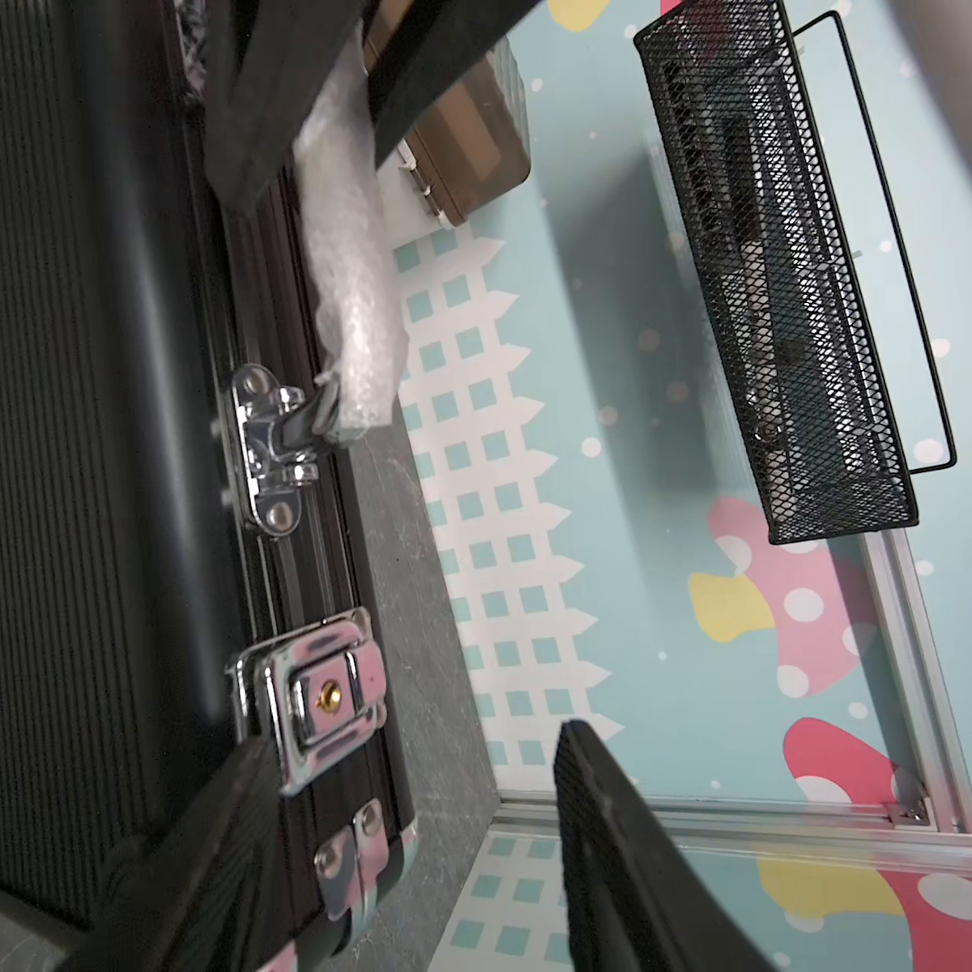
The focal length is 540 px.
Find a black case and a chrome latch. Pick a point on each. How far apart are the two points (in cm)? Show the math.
Black case: pixel (70, 298), depth ≈ 12.5 cm
Chrome latch: pixel (313, 676), depth ≈ 11.5 cm
Gap in the image plane ≈ 9.7 cm
Depth gap = 12.5 − 11.5 = 1.0 cm
Distance = √(gap in the image plane² + depth gap²) = √(9.7² + 1.0²) = 9.8 cm
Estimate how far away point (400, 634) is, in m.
0.56
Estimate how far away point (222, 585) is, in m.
0.11
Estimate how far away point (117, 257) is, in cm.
11.4
